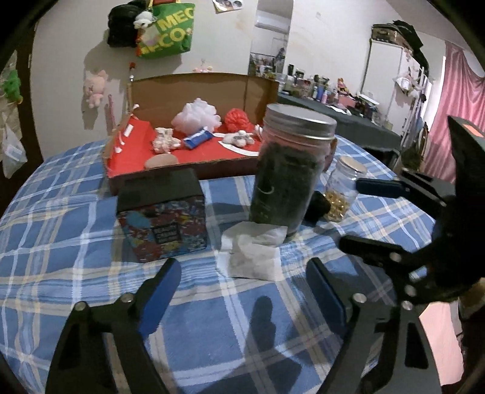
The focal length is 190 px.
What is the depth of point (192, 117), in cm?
32.2
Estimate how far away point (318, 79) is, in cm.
113.9
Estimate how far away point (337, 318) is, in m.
0.06
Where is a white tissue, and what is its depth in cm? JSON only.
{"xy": [251, 255], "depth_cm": 15.9}
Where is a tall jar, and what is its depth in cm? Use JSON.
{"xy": [287, 170], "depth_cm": 13.4}
